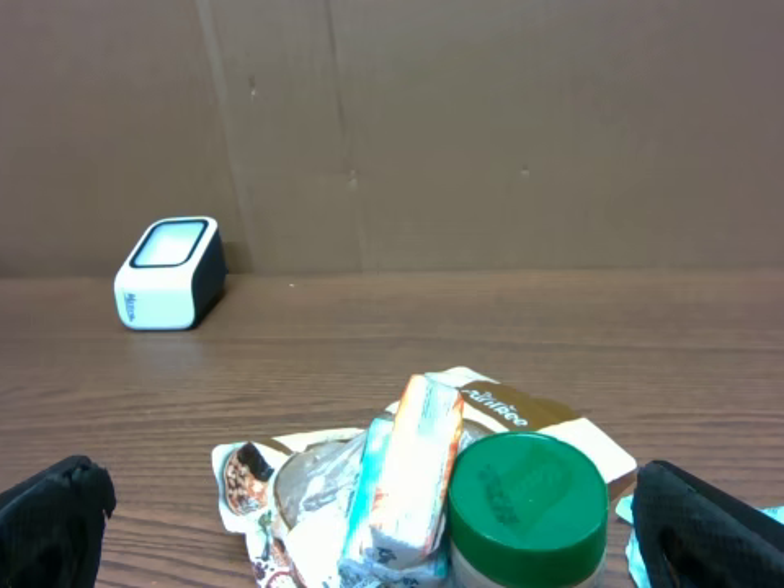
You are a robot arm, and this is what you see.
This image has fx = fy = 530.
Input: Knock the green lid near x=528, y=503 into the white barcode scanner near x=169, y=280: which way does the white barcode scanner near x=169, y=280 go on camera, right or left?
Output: left
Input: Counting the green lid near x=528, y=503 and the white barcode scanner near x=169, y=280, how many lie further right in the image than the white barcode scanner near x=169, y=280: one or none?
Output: one
